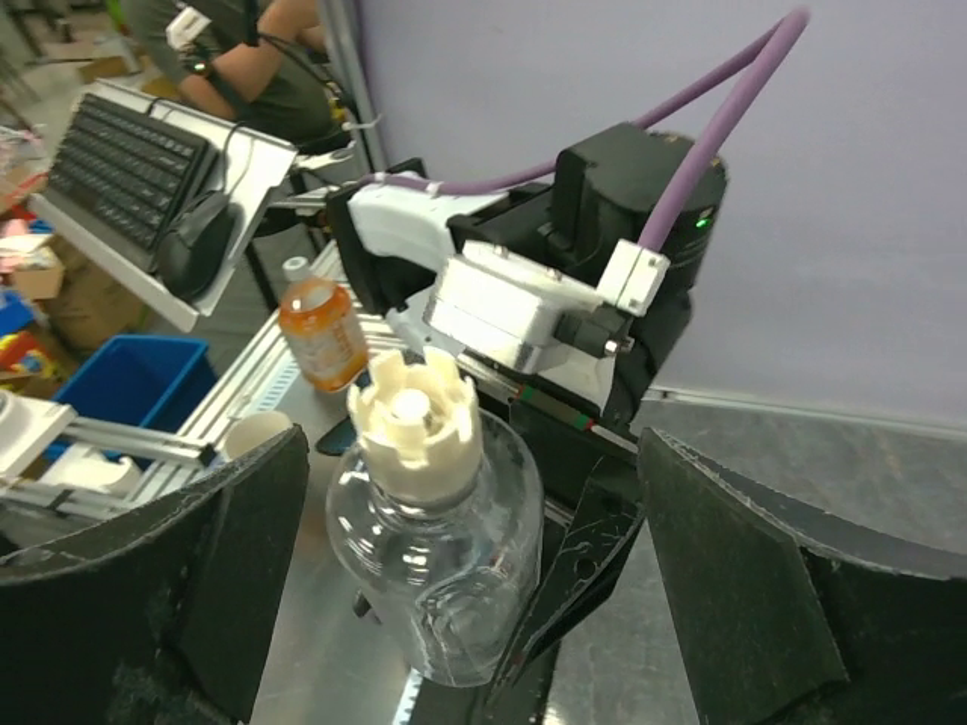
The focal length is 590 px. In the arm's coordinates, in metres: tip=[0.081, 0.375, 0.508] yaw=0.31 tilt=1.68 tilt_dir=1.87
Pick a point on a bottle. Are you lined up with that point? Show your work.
Bottle: at (434, 499)
Going straight down, the gripper lands at: (473, 446)
Offset right in the picture ≈ -0.011 m
Offset up in the picture ≈ -0.007 m
Picture right, in the arm's axes = (cos(yaw), sin(yaw)) = (cos(0.31), sin(0.31)) = (0.952, 0.305)
Picture up, in the arm's axes = (-sin(yaw), cos(yaw)) = (-0.305, 0.952)
Move = offset right × picture right + offset up × picture up = -0.011 × (0.952, 0.305) + (-0.007) × (-0.305, 0.952) = (-0.008, -0.010) m
Goal = tip + move = (0.081, 0.375) + (-0.008, -0.010) = (0.073, 0.365) m
Distance to move = √((-0.008)² + (-0.010)²) = 0.013 m
Lined up (within 0.02 m)? 0.013 < 0.02, so yes
